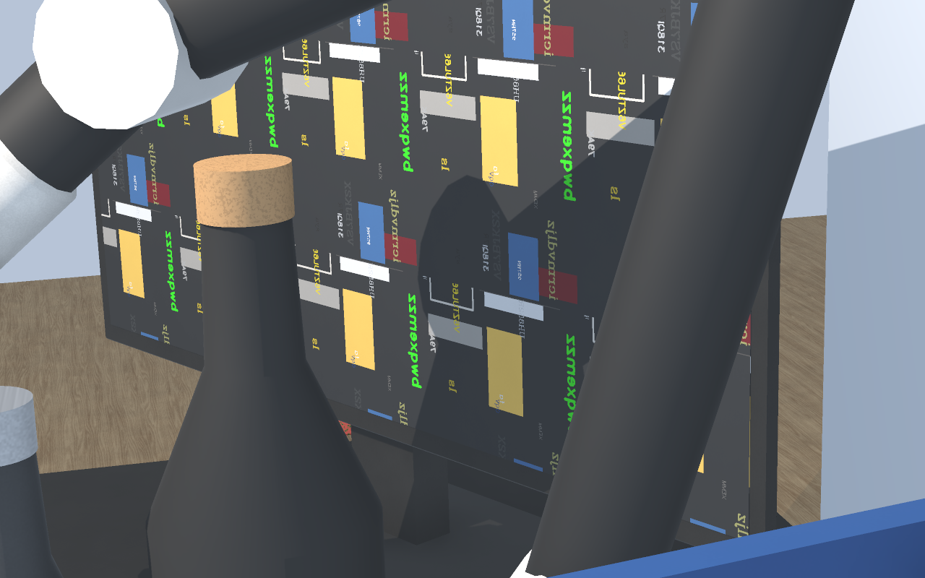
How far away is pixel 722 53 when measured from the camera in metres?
0.591

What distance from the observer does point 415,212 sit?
92.2 centimetres

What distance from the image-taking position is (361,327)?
976 millimetres

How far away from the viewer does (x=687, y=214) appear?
608 millimetres

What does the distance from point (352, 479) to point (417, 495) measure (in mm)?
436

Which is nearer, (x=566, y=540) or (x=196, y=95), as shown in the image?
(x=566, y=540)

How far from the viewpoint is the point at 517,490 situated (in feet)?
3.603

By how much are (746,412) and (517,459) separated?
15.9 centimetres

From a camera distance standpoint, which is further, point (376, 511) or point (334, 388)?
point (334, 388)

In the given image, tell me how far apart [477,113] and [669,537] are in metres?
0.288

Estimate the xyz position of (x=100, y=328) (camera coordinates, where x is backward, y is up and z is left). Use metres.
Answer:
(-4.315, -0.096, 0.884)

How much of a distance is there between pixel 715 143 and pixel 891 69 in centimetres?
57.9

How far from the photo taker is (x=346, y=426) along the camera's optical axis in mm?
3476

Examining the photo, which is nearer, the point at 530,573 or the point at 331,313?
the point at 530,573

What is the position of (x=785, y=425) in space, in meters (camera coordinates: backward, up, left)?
(-3.462, -0.267, -0.634)

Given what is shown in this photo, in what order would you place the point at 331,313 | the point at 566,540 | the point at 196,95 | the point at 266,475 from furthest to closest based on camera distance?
the point at 331,313
the point at 196,95
the point at 566,540
the point at 266,475

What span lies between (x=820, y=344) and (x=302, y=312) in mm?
3113

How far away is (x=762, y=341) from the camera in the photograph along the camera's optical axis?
76.3 centimetres

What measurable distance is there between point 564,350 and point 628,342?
230 mm

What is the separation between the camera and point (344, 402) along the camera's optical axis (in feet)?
3.287

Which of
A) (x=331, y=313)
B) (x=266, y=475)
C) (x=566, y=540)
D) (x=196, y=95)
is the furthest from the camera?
(x=331, y=313)

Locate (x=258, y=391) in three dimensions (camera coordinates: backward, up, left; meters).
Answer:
(-0.540, -0.031, 0.062)

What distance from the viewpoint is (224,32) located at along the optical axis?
70.5 cm
